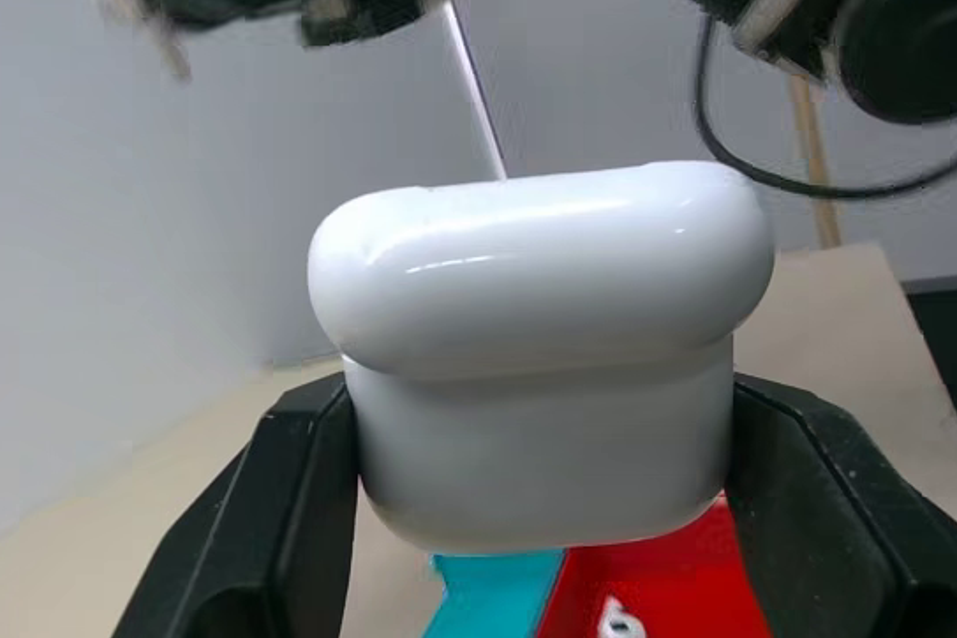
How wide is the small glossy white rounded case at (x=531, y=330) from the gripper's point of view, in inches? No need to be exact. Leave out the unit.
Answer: 2
